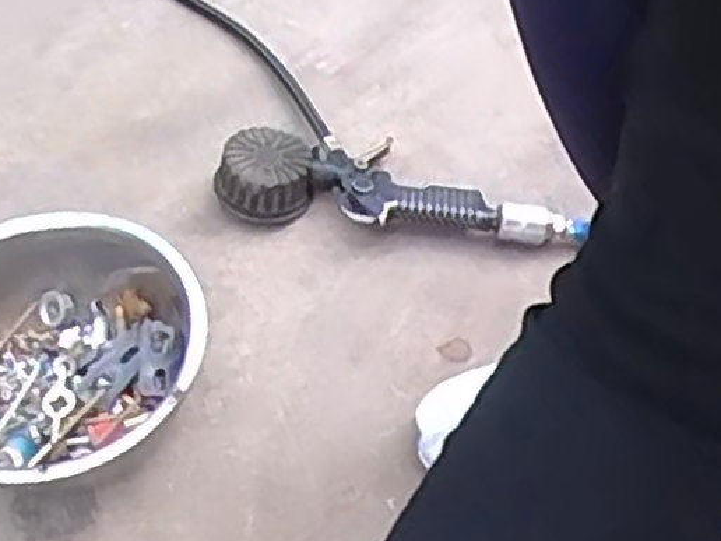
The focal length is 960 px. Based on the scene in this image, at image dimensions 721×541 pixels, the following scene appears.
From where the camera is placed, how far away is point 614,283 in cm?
31.2

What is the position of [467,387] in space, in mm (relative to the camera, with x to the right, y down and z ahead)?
(65, 72, 594)

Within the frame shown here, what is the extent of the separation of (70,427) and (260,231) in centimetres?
21.5

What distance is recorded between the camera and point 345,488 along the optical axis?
1.910ft

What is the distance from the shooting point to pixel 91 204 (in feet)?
2.360

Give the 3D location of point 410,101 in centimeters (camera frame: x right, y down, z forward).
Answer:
(4.0, -13.8, 79.2)

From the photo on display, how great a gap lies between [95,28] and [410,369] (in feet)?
1.383

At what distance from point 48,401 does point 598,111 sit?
38.3cm

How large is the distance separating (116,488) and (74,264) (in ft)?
0.489

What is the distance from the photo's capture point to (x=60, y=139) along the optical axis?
745 mm

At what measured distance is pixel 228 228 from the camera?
0.707m

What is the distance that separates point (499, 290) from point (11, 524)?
353mm

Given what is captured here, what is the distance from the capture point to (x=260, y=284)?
0.674 m

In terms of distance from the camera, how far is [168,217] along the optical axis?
2.336ft

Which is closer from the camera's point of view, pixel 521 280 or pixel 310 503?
pixel 310 503

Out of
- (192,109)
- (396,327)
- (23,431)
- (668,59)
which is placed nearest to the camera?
(668,59)

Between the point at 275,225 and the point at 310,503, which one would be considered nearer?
the point at 310,503

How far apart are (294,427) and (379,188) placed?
7.57 inches

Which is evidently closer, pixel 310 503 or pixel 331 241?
pixel 310 503

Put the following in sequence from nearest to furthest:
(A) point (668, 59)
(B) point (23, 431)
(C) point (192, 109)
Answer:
(A) point (668, 59) → (B) point (23, 431) → (C) point (192, 109)

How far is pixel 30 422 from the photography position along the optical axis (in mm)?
551

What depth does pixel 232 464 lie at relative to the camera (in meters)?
0.589

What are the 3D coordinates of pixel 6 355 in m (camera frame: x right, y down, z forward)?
(-0.220, 0.053, 0.589)
